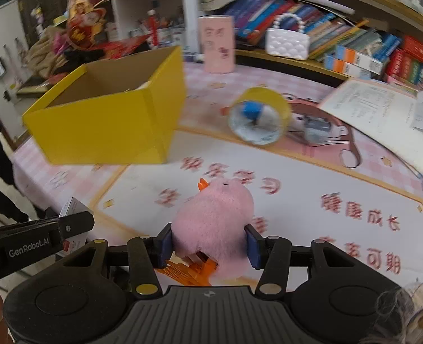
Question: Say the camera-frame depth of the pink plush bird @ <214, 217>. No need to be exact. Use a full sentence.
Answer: The camera depth at the pink plush bird @ <214, 217> is 12 cm.

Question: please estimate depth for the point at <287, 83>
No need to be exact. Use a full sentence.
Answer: Along the camera's viewing axis, the point at <287, 83> is 49 cm out.

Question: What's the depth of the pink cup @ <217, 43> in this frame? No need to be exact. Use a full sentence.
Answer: Seen from the camera, the pink cup @ <217, 43> lies at a depth of 47 cm.

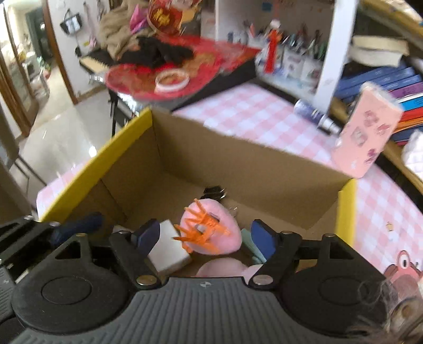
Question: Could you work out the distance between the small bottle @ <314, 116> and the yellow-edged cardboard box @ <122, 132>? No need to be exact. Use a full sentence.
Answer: The straight-line distance between the small bottle @ <314, 116> and the yellow-edged cardboard box @ <122, 132> is 38 cm.

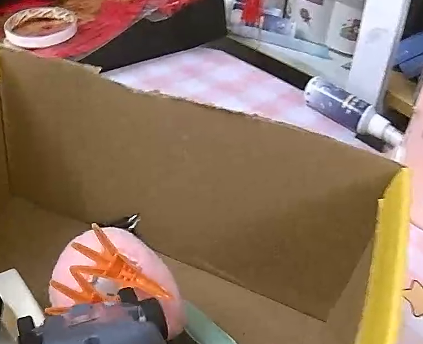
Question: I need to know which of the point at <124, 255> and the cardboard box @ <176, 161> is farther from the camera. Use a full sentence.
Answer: Between the point at <124, 255> and the cardboard box @ <176, 161>, the more distant from the lens is the cardboard box @ <176, 161>.

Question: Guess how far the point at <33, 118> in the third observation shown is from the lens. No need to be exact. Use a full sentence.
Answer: In camera coordinates, the point at <33, 118> in the third observation shown has a depth of 28 cm.

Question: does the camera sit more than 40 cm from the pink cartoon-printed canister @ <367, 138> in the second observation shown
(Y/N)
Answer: N

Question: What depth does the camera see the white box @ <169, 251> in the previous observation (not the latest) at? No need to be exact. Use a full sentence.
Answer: The white box @ <169, 251> in the previous observation (not the latest) sits 20 cm from the camera.

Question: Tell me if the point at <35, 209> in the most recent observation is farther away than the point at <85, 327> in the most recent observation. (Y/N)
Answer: Y

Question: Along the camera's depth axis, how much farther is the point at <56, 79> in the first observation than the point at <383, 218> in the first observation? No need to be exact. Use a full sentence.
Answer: The point at <56, 79> in the first observation is more remote from the camera than the point at <383, 218> in the first observation by 33 cm.

